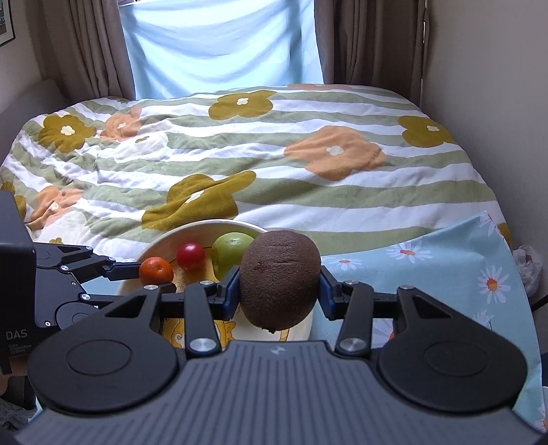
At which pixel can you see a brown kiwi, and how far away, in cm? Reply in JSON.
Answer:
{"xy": [280, 279], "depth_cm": 11.4}

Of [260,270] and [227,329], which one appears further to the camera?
[227,329]

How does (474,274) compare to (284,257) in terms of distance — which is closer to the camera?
(284,257)

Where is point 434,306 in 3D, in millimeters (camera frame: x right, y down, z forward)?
(55, 34, 72)

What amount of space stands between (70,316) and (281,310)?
0.449ft

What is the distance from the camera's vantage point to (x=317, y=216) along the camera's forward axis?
1.825 ft

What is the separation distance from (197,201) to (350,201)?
0.362m

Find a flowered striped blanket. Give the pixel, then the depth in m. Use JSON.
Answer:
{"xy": [274, 154], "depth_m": 0.730}

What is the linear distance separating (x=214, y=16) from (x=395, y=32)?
947 mm

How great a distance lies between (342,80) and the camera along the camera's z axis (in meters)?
1.225

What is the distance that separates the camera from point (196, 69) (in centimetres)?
125.8

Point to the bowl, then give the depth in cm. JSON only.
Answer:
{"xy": [164, 240], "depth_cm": 26.8}

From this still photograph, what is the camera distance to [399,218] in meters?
0.520

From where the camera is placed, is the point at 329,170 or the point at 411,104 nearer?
the point at 329,170

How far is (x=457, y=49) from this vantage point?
2.275ft

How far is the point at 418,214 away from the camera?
516 mm

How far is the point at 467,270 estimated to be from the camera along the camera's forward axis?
241mm

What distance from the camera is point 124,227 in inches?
22.60

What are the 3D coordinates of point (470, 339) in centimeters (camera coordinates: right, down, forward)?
(5.3, 3.5, 4.8)

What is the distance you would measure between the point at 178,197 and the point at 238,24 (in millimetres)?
1060
